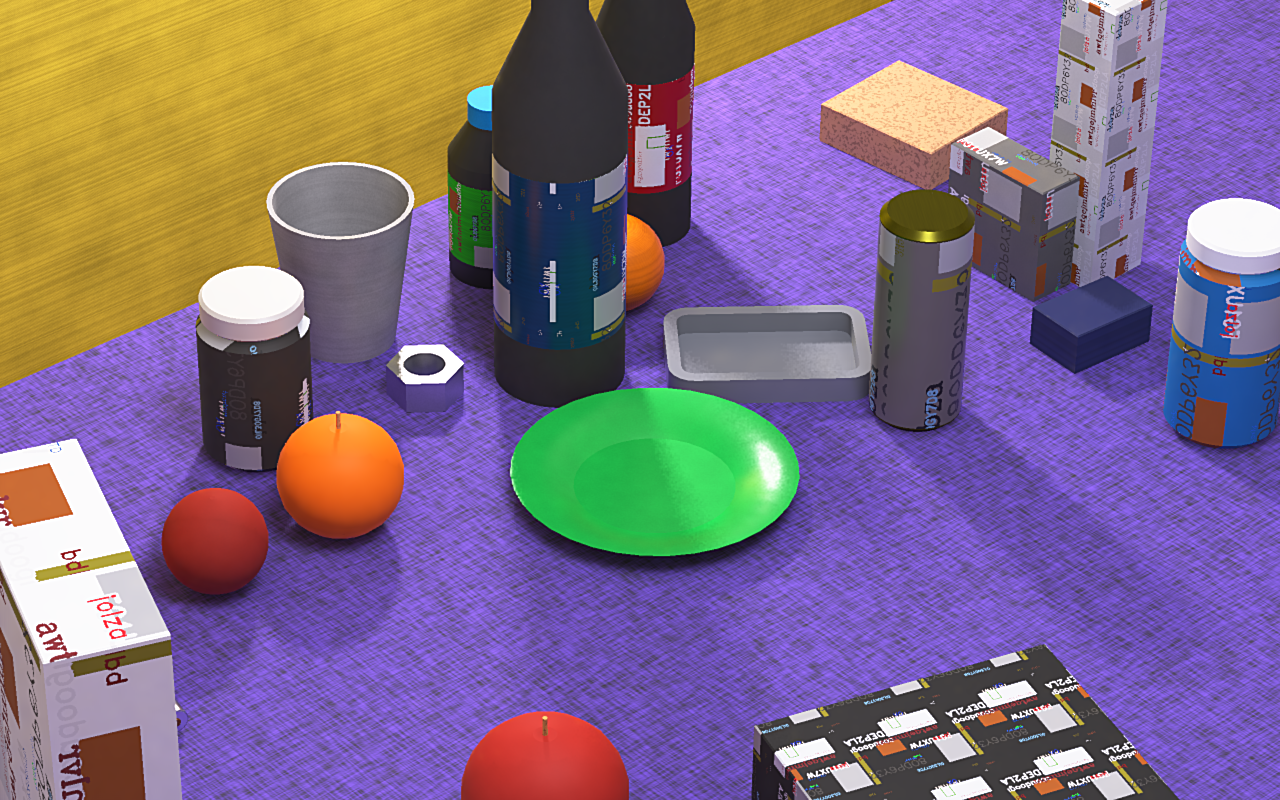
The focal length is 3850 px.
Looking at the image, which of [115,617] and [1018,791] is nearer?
[115,617]

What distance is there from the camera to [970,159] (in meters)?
2.295

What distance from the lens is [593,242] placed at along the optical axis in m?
2.146

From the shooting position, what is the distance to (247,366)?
2099 mm

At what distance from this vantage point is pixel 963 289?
2141 mm

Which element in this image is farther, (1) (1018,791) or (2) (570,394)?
(2) (570,394)

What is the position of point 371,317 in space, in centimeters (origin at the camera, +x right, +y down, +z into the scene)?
(-15.5, -4.8, 222.0)

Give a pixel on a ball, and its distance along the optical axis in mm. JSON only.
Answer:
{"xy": [215, 541], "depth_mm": 2018}

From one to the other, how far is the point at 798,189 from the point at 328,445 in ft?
1.511

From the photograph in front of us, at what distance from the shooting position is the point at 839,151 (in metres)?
2.443

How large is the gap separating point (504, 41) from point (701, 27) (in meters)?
0.203

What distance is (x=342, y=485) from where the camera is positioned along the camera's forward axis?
80.95 inches

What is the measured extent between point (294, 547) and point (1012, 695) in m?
0.424

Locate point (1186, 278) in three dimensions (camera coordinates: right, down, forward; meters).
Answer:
(0.302, -0.067, 2.130)

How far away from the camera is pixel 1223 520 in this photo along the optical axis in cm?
212.1

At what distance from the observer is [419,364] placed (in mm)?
2216

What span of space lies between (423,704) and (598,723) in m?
0.091

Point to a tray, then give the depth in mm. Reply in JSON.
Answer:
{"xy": [768, 353], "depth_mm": 2246}

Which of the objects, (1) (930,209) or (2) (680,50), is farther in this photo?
(2) (680,50)
